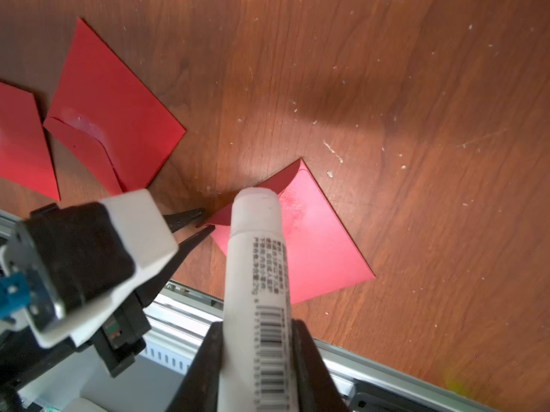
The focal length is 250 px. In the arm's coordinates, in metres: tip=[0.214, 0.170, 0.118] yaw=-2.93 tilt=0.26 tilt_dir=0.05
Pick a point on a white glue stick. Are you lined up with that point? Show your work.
White glue stick: pixel (256, 376)
Where the gripper would land: (298, 206)
Gap right in the image: about 0.004 m
Gap up in the image: about 0.013 m, ignoring height (the point only appears below the landing spot because of the viewpoint)
Image right, in the arm's axes = (cos(yaw), sin(yaw)) = (cos(-2.93), sin(-2.93)) = (-0.978, -0.210)
Image up, in the arm's axes = (-sin(yaw), cos(yaw)) = (0.210, -0.978)
Move = gap right * image right + gap up * image up = 0.004 * (-0.978, -0.210) + 0.013 * (0.210, -0.978) = (-0.001, -0.014) m
New position = tip + move = (0.214, 0.170) + (-0.001, -0.014) = (0.213, 0.156) m
Distance to move = sqrt((-0.001)^2 + (-0.014)^2) = 0.014 m
Lined up (within 0.02 m)? 0.014 < 0.02, so yes
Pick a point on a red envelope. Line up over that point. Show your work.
Red envelope: pixel (2, 108)
Where the gripper would land: (298, 206)
Gap right in the image: about -0.285 m
Gap up in the image: about 0.059 m
Image right, in the arm's axes = (cos(yaw), sin(yaw)) = (cos(-2.93), sin(-2.93)) = (-0.978, -0.210)
Image up, in the arm's axes = (-sin(yaw), cos(yaw)) = (0.210, -0.978)
Move = gap right * image right + gap up * image up = -0.285 * (-0.978, -0.210) + 0.059 * (0.210, -0.978) = (0.291, 0.002) m
New position = tip + move = (0.214, 0.170) + (0.291, 0.002) = (0.505, 0.172) m
Distance to move = sqrt(0.291^2 + 0.002^2) = 0.291 m
Lined up to begin with (within 0.02 m)? 0.291 >= 0.02, so no
